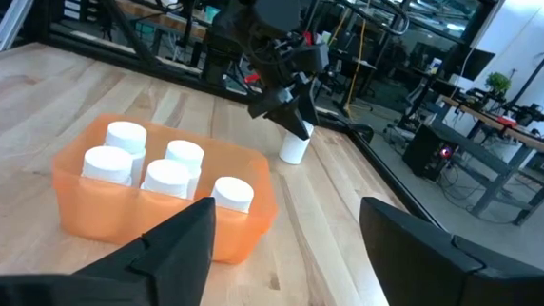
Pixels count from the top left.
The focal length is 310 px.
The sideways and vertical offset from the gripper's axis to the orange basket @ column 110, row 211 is 5 in to the left and 3 in down.
